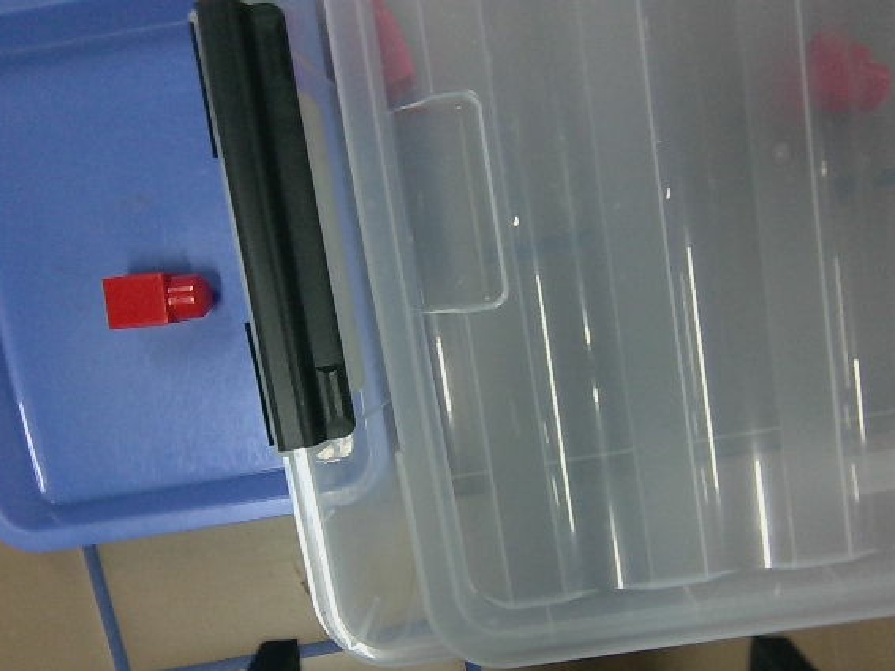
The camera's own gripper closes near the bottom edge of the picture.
The three-part move needed to put the fingertips on the black latch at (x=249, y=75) is 10.1 centimeters to the left, 16.5 centimeters up and 14.6 centimeters forward.
